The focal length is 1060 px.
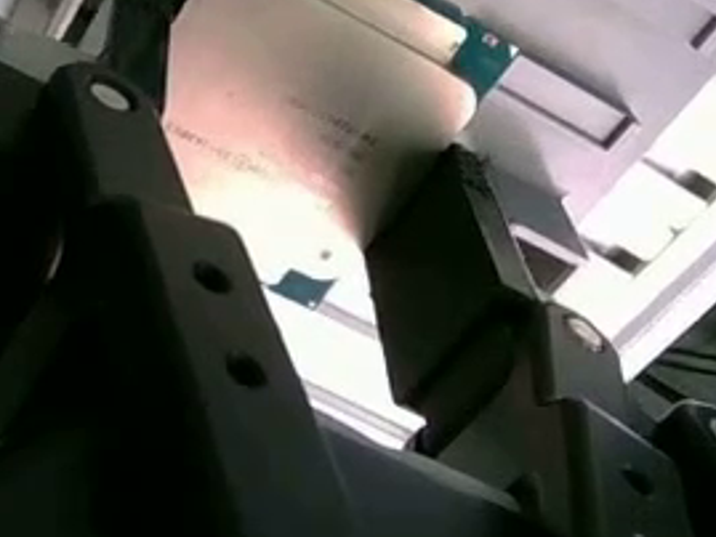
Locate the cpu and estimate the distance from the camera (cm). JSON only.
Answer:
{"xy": [307, 105], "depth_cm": 14.5}

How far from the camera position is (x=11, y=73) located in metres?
0.114

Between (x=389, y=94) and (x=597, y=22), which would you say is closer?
(x=389, y=94)

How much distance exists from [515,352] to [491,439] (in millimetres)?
12

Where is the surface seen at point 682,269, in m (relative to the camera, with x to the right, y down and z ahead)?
(0.124, -0.001, 0.436)

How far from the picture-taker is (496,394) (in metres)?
0.124

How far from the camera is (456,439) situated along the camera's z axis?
0.126 metres

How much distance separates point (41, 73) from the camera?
4.62 inches

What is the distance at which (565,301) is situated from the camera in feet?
1.438

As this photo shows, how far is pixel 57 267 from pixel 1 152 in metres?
0.016

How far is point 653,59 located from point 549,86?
3.8 centimetres

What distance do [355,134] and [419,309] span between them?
2.6 centimetres

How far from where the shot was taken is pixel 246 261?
9.3cm

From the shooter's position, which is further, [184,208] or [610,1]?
[610,1]

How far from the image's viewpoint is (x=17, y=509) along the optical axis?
69 mm

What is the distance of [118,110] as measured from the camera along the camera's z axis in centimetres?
10.9

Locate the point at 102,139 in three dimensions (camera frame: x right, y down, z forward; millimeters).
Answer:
(-25, -13, 101)

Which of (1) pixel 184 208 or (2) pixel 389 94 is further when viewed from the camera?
(2) pixel 389 94
